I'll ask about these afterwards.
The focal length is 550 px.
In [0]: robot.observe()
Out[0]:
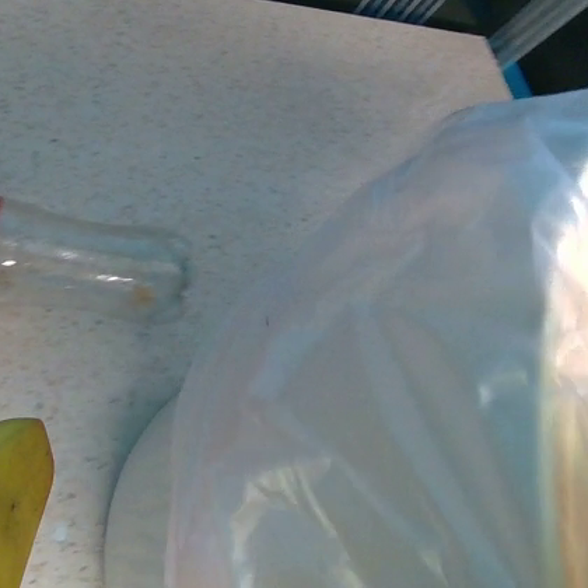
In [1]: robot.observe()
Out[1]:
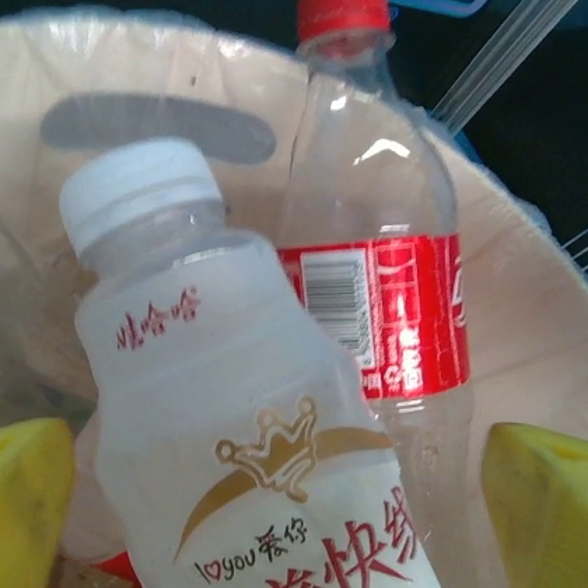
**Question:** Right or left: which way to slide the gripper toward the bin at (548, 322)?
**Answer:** Right.

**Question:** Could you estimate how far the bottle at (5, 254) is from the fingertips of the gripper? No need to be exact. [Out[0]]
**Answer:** 24 cm.

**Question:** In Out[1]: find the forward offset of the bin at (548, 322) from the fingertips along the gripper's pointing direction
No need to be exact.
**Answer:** 10 cm.

